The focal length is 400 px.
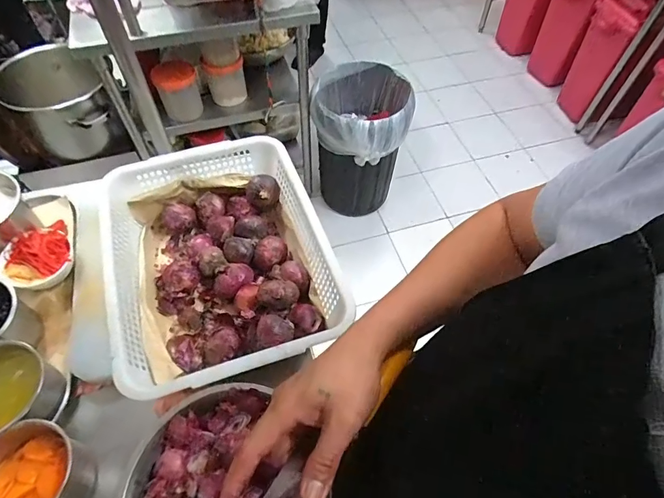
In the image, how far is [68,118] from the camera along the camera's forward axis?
4.376 feet

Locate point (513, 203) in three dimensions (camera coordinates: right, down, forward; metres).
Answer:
(0.200, -0.050, 0.446)

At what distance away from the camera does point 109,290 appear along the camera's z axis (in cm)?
53.9

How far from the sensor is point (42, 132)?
1350 millimetres

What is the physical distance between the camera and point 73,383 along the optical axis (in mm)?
594

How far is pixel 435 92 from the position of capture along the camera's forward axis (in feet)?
8.063

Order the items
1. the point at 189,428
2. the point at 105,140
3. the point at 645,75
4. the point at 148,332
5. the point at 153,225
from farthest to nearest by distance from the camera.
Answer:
the point at 645,75 → the point at 105,140 → the point at 153,225 → the point at 148,332 → the point at 189,428

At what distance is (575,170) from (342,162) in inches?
54.76

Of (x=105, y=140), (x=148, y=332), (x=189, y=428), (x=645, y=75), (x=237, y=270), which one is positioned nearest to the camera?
(x=189, y=428)

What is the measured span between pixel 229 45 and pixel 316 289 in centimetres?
102.9

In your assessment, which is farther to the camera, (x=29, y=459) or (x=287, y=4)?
(x=287, y=4)

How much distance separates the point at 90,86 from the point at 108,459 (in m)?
1.430

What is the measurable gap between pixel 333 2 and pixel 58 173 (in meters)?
1.928

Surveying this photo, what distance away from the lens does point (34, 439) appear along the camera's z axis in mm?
512

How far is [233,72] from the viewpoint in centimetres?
140.8

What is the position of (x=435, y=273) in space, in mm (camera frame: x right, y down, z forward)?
(111, 26, 435)

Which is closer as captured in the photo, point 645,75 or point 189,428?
point 189,428

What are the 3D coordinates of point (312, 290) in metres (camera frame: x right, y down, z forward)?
(-0.029, 0.063, 0.620)

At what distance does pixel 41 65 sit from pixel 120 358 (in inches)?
56.67

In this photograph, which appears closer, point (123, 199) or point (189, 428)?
point (189, 428)

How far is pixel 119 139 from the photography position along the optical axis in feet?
4.710

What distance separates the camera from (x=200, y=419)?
49.2 centimetres

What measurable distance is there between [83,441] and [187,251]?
31.1cm
